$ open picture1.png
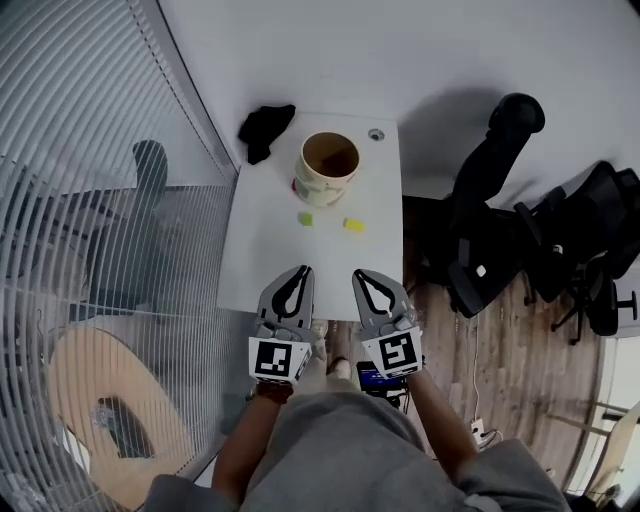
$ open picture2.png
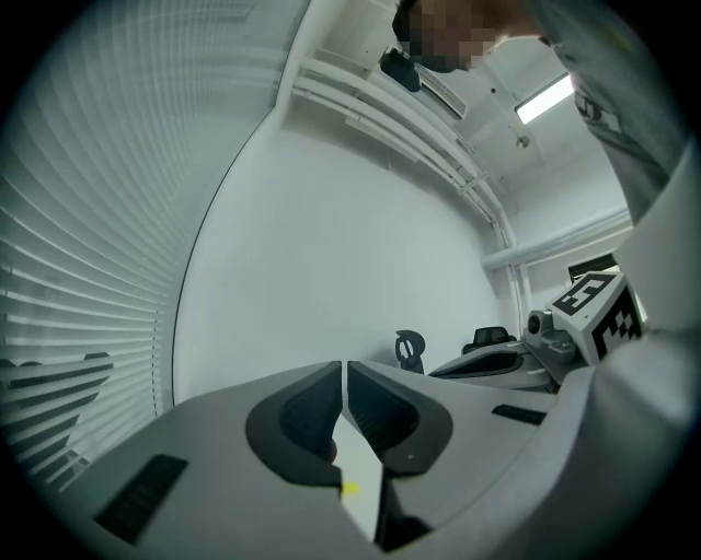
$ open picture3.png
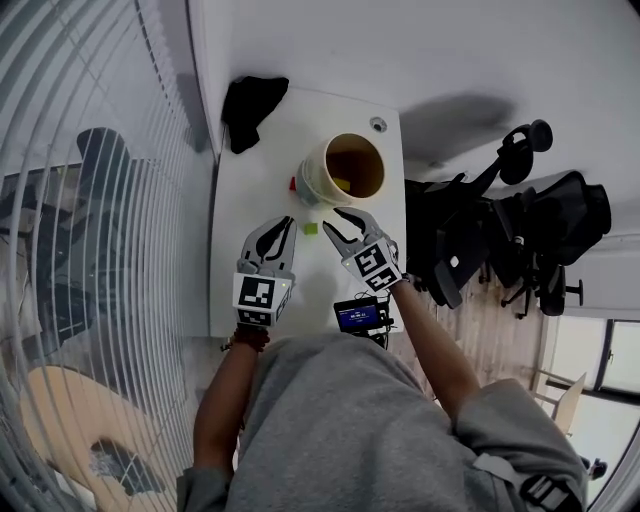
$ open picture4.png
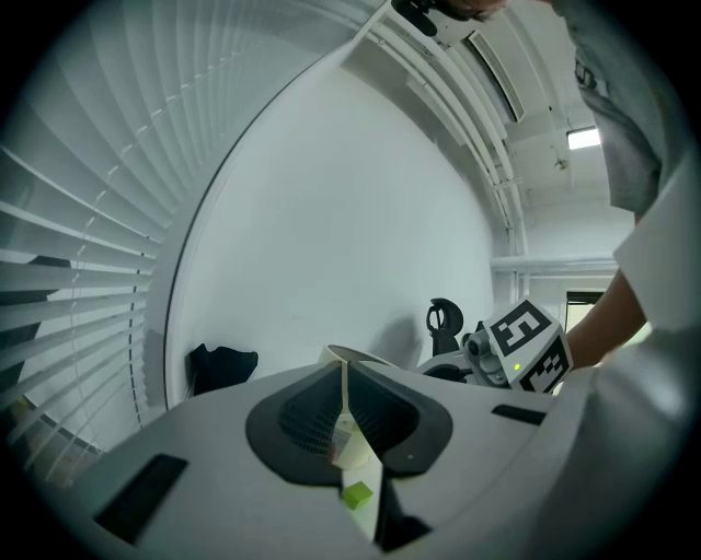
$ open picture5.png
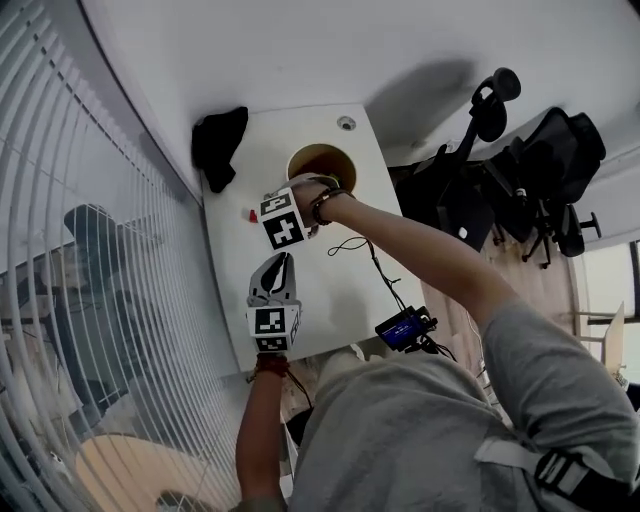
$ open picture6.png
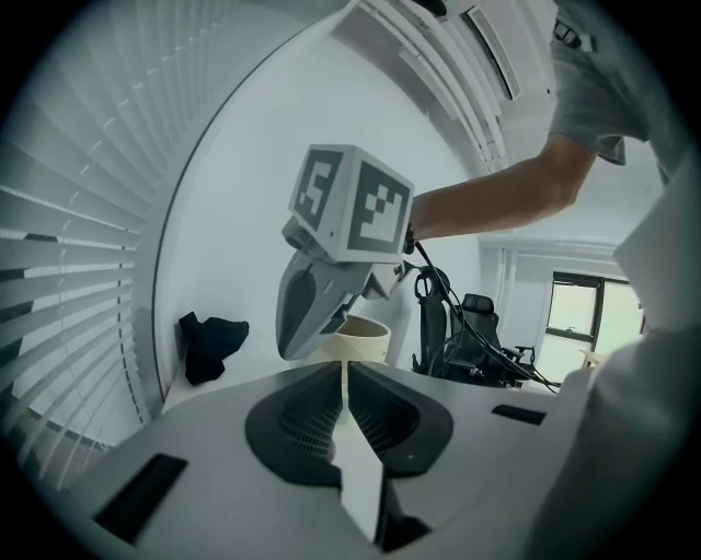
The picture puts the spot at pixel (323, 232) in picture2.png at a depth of 1.0 meters.
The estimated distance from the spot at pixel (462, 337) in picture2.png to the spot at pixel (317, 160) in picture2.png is 2.1 meters.
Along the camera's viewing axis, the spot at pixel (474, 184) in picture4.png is 1.9 meters out.
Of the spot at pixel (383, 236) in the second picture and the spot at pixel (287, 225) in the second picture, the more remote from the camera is the spot at pixel (383, 236) in the second picture.
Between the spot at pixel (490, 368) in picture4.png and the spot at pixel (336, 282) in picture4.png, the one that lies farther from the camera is the spot at pixel (336, 282) in picture4.png.
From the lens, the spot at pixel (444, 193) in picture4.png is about 1.3 meters away.
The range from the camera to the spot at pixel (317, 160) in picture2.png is 1.2 meters.
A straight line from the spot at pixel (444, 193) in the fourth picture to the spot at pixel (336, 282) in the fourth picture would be 1.4 meters long.
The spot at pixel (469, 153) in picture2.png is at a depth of 1.6 meters.
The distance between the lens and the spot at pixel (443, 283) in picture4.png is 1.2 meters.
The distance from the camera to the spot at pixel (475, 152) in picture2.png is 1.5 meters.
